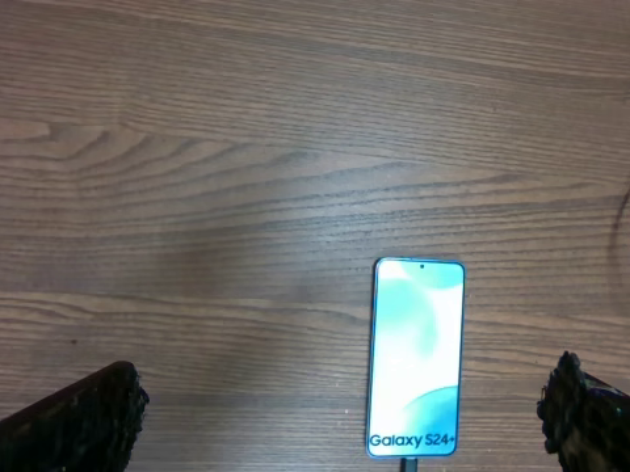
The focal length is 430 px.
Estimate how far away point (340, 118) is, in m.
0.346
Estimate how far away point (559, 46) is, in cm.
38.1
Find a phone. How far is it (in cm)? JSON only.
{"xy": [420, 286], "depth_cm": 34.4}
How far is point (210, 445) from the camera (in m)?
0.322
